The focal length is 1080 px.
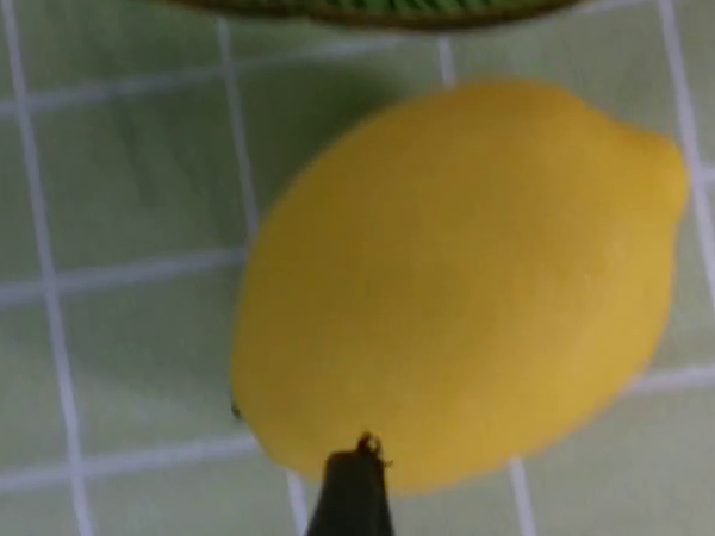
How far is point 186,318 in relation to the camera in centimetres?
24.5

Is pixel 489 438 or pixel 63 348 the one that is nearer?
pixel 489 438

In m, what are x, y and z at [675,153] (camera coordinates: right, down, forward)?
(0.060, -0.022, 0.212)

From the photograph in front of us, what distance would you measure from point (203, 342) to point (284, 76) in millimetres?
64

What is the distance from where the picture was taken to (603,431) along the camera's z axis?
0.240 metres

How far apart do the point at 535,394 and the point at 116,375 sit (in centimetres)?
10.4

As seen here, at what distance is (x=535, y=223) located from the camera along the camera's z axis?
18.1 centimetres

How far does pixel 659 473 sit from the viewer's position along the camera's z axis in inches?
9.41

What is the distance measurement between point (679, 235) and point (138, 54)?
0.128m

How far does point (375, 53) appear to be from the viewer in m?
0.246

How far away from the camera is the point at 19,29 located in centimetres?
25.0

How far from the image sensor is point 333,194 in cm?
19.1

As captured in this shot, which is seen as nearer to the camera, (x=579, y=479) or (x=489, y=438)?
(x=489, y=438)

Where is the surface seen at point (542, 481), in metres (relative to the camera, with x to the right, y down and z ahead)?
(0.040, 0.047, 0.240)

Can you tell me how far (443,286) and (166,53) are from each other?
0.343 feet

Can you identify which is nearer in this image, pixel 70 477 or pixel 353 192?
pixel 353 192

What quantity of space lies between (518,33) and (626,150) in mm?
58

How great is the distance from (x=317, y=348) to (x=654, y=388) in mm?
92

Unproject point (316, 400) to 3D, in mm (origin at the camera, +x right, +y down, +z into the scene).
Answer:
(-7, 23, 185)

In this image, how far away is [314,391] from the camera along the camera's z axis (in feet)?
0.606

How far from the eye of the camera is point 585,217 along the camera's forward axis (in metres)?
0.184
